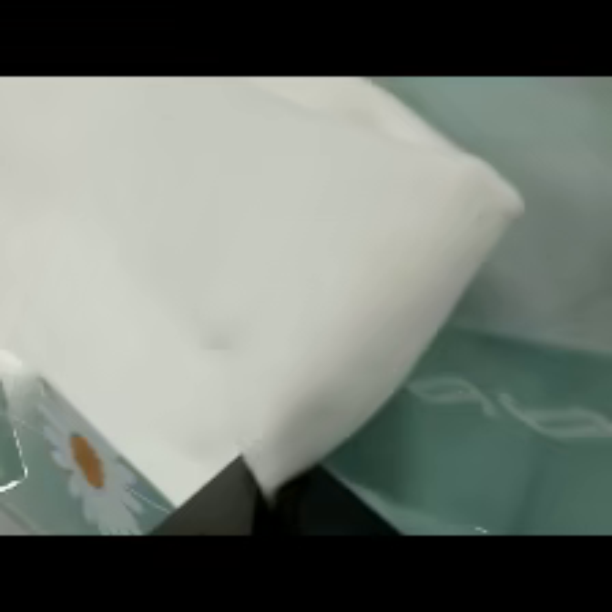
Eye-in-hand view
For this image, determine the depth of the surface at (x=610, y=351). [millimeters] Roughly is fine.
142
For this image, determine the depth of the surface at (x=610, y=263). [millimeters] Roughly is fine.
133
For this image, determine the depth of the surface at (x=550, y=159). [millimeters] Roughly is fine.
134
